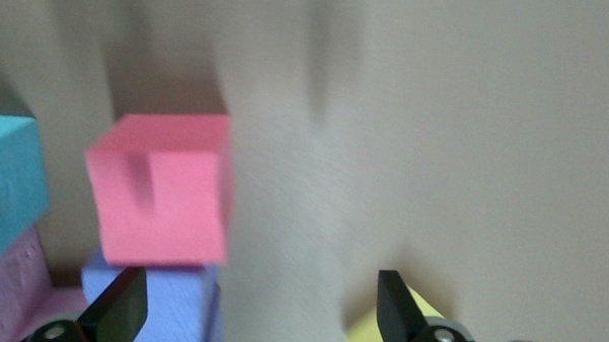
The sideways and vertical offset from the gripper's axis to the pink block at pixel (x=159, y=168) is 4.7 centimetres left and 4.9 centimetres up.
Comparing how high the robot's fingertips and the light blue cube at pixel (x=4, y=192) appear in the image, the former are lower.
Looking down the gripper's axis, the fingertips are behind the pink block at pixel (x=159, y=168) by 1.6 centimetres.
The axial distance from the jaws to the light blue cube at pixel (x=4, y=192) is 4.1 centimetres.
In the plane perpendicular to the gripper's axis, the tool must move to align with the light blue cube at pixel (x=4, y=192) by 13.7 centimetres left and 3.2 centimetres up.
